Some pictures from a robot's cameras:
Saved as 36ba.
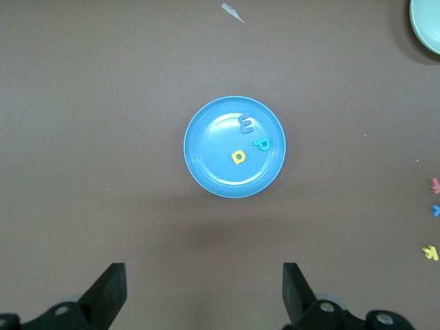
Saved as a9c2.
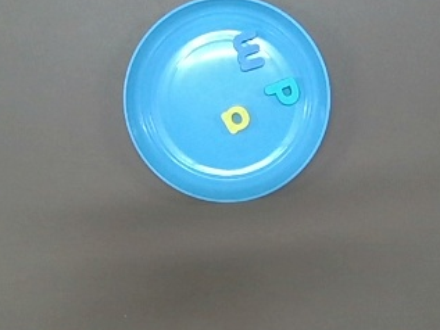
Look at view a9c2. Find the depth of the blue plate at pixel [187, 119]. 53.2 cm
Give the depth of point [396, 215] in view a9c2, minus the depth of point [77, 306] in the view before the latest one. 45.0 cm
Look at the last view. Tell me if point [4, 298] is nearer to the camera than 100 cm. yes
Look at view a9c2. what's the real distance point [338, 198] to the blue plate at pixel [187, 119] 17.3 cm
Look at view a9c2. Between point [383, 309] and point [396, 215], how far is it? 10.3 cm
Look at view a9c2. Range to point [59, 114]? 54.0 cm
